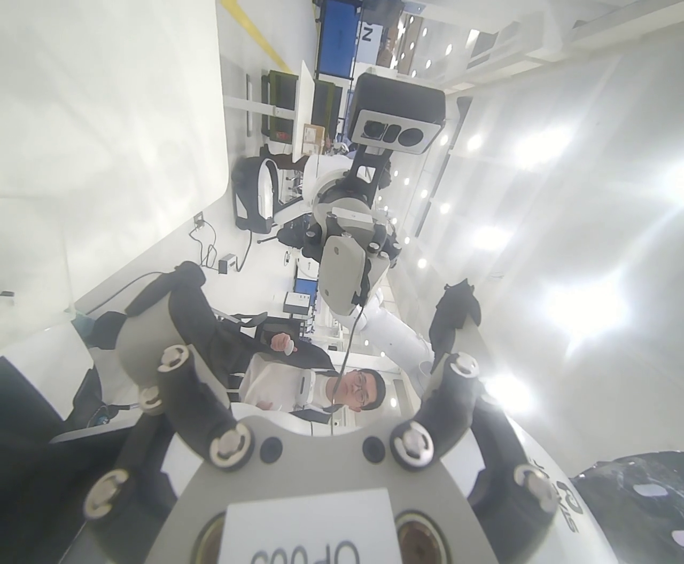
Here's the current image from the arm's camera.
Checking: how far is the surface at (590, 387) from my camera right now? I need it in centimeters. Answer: Approx. 300 centimetres
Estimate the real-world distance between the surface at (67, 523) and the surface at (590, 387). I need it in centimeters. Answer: Approx. 464 centimetres
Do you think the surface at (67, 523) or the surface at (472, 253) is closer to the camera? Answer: The surface at (67, 523)
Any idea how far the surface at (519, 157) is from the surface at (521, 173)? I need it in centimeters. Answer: Approx. 31 centimetres
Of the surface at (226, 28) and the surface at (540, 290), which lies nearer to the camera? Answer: The surface at (226, 28)
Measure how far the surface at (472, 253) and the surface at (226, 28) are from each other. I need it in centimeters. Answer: Approx. 471 centimetres
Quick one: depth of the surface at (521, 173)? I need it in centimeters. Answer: Approx. 395 centimetres
